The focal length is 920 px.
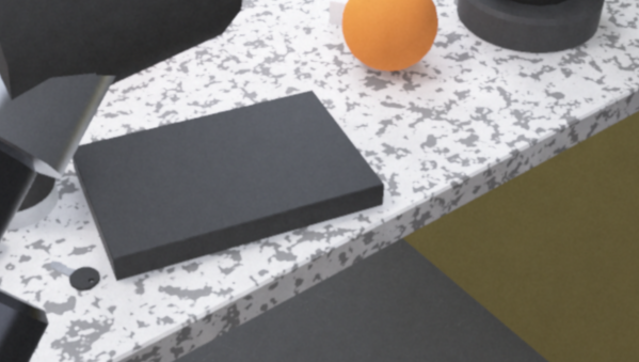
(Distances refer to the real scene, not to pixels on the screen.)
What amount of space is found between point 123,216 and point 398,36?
279 millimetres

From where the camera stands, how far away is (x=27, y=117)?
0.998 feet

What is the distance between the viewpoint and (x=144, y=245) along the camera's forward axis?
0.609m

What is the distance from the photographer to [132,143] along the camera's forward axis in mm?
692

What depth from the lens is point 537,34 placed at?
82.2 cm

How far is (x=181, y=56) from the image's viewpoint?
826mm

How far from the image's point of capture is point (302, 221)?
0.650 meters

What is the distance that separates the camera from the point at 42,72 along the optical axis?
0.303 m

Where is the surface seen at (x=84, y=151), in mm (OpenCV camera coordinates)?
(-175, -22, 684)

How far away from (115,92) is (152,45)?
0.460 meters

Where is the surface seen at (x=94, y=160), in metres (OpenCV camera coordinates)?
(-0.165, -0.015, 0.676)

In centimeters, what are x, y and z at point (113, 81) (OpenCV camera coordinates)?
(-7.7, -3.7, 34.5)

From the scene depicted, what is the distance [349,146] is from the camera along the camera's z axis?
0.694m

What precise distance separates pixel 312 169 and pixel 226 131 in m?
0.079

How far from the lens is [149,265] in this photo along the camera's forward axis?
615 millimetres

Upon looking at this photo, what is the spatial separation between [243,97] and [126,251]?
21.8cm

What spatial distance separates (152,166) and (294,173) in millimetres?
105
